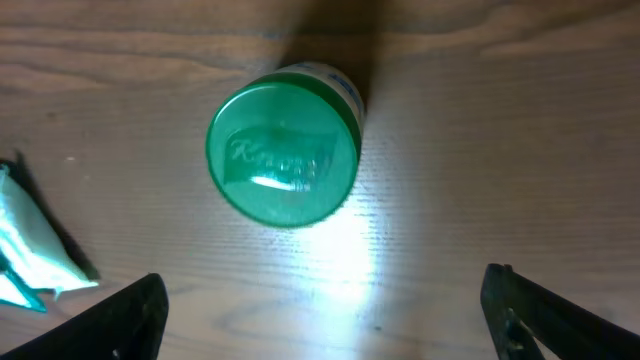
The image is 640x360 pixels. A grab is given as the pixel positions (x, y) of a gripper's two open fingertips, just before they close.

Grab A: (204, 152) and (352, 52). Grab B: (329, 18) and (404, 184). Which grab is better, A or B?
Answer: A

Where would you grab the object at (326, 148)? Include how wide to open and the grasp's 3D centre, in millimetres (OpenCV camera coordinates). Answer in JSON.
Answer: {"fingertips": [[219, 85], [364, 196]], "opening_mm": 87, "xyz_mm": [-11, -18, 157]}

